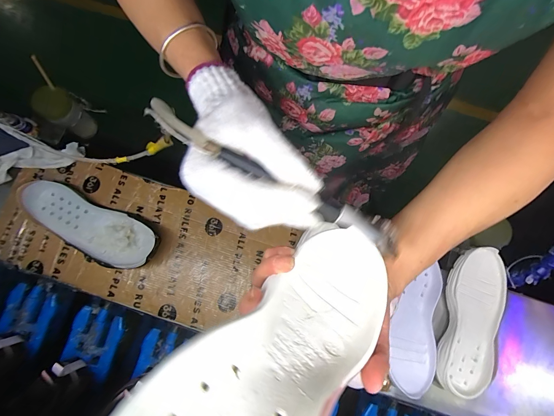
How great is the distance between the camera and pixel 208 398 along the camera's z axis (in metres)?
0.153

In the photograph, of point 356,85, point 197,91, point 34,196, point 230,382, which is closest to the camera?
point 230,382

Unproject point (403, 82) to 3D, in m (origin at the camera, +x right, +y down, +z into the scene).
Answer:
(0.134, -0.133, 0.317)

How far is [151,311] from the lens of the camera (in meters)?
0.525

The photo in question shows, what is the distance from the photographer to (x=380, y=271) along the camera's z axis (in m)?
0.253

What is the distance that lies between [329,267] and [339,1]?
200mm

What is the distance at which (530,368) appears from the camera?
1.701 feet

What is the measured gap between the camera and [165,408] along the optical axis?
0.140 metres

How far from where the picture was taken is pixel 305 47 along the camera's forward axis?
0.234 metres

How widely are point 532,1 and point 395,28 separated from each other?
0.072 metres

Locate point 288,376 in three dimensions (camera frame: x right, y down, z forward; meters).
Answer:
(0.007, 0.101, 0.178)

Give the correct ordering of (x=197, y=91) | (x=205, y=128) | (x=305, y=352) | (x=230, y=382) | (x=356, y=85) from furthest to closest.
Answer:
1. (x=356, y=85)
2. (x=197, y=91)
3. (x=205, y=128)
4. (x=305, y=352)
5. (x=230, y=382)

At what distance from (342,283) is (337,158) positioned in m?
0.174

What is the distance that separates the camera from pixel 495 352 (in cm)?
48.6

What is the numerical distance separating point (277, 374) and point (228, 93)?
0.658ft

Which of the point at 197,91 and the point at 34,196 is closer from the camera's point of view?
the point at 197,91

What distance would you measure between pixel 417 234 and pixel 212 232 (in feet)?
1.250

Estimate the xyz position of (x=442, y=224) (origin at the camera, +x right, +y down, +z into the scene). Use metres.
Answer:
(0.149, 0.015, 0.269)

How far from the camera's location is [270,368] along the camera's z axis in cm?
17.8

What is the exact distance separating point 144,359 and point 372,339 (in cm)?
48.5

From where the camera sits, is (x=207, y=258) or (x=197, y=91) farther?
(x=207, y=258)

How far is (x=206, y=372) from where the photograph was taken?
0.525 ft

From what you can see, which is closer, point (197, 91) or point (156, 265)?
point (197, 91)
